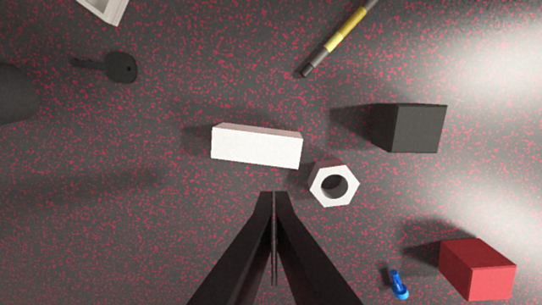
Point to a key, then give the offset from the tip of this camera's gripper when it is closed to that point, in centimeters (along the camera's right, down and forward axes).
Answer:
(113,66), offset (-14.2, -10.7, 6.9)

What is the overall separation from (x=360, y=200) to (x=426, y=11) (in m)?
0.171

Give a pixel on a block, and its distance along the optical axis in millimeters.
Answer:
(257, 145), 168 millimeters

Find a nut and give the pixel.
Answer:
(337, 192)

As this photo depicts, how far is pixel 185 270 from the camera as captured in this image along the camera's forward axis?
0.806ft

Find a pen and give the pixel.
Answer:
(338,37)

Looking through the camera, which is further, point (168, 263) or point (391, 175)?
point (168, 263)

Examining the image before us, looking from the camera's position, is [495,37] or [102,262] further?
[102,262]

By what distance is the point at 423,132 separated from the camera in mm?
153

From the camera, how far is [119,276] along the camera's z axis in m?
0.253

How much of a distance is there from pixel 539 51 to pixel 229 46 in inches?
10.04

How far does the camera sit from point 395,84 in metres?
0.179

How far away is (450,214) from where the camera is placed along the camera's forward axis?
0.689 ft

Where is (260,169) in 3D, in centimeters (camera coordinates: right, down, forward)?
(-1.1, 1.7, 20.6)

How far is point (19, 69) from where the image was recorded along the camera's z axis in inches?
7.46

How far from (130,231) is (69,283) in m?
0.124

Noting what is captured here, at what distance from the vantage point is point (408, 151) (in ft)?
0.518

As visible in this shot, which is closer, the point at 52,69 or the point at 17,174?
the point at 52,69

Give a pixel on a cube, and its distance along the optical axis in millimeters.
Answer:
(408, 127), 153 millimeters

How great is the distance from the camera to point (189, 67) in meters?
0.183

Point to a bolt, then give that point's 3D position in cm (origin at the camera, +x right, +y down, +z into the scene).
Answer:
[398,286], at (13.9, 14.6, 22.4)

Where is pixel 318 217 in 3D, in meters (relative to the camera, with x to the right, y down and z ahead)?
(0.050, 0.069, 0.218)

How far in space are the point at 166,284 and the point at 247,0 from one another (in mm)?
318
